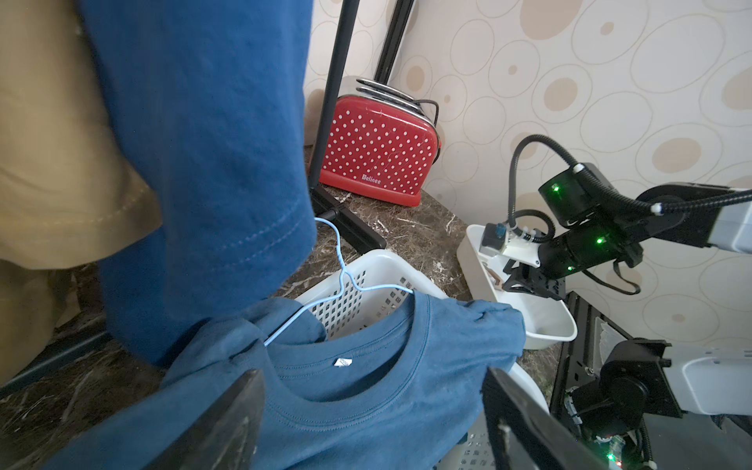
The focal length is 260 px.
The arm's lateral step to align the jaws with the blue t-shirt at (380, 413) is 0.6 centimeters right.
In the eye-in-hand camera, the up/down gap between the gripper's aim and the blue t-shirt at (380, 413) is 14.7 centimeters down.
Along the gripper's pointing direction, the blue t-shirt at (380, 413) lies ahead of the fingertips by 7.7 centimeters.
